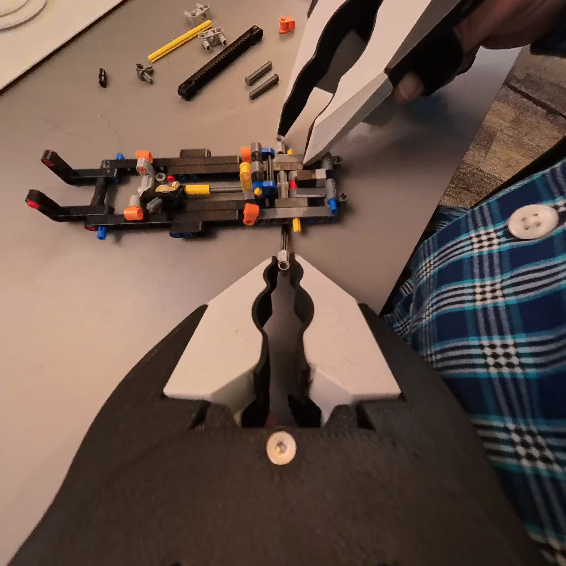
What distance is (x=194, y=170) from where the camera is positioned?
169 mm

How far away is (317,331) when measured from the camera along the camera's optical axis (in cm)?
8.2

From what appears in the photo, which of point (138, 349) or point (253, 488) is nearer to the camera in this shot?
point (253, 488)

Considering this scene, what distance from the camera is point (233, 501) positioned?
4.2 cm

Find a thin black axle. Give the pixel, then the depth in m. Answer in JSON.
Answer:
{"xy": [284, 242], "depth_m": 0.162}

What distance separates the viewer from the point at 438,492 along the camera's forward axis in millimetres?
43

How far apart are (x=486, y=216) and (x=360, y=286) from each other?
77 millimetres

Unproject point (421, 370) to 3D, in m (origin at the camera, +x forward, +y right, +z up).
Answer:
(0.069, 0.041, -0.026)

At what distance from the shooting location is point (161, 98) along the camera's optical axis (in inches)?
7.94

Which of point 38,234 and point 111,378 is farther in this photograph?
point 38,234

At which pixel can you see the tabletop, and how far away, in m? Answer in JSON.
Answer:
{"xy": [92, 306], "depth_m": 0.151}

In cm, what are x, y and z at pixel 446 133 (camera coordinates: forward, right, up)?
(19.6, 13.5, 12.4)

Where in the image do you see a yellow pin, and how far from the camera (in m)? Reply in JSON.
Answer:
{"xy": [296, 225], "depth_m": 0.160}

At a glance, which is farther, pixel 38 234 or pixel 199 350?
pixel 38 234

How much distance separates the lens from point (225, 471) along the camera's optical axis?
0.150ft

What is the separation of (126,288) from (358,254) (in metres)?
0.157

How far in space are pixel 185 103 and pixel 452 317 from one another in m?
0.246

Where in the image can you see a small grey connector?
(284,262)

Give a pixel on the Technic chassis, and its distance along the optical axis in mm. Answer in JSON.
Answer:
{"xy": [196, 189], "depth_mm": 165}

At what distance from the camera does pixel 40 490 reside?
124mm

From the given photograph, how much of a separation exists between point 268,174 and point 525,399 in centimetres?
16.2

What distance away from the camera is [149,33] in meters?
0.223
